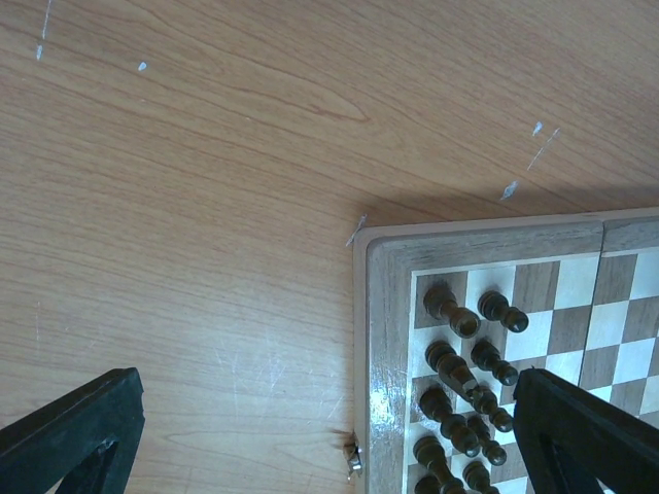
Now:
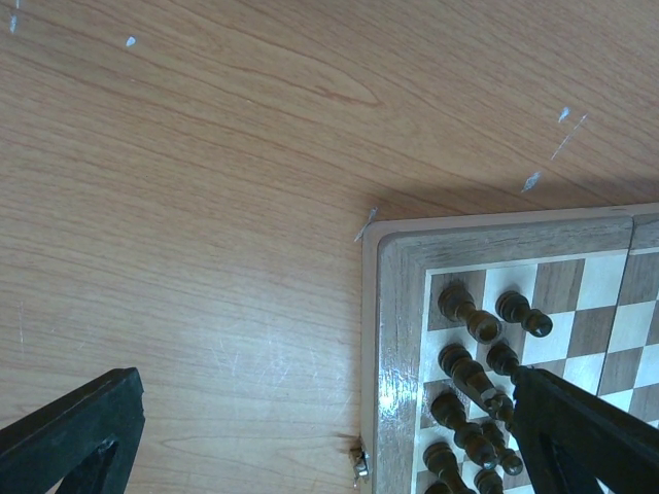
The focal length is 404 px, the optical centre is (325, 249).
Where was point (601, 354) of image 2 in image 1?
[580, 351]
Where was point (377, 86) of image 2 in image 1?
[364, 104]
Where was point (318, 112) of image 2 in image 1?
[311, 128]
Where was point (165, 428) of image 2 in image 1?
[169, 423]
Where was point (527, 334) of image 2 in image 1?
[508, 332]
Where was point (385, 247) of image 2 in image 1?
[373, 250]
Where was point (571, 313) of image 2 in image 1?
[550, 312]
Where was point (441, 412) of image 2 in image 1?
[428, 405]
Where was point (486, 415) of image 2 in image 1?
[472, 409]
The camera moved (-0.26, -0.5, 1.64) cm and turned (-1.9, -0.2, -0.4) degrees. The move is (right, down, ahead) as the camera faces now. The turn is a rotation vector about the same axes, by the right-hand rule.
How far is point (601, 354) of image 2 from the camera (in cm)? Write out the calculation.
Same point in image 1: (580, 351)
Lens distortion: small
Without the rotation = (580, 351) rotated by (1.9, 0.2, 0.4) degrees = (579, 339)
Parallax in x = 579 - 601 = -22 px
Pixels from centre = 579 - 325 = 254 px
Depth = (focal length * move right - pixels from centre * move ahead) / parallax = (404 * (-0.26) - 254 * 1.64) / (-22) = (-105.04 - 416.56) / (-22) = -521.6 / (-22) = 23.7 cm
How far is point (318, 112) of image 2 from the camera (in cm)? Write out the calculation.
Same point in image 1: (311, 128)
Lens distortion: small
Without the rotation = (311, 128) rotated by (1.9, 0.2, 0.4) degrees = (313, 113)
Parallax in x = 313 - 318 = -5 px, too small to triangulate
Depth ~ 18.4 cm
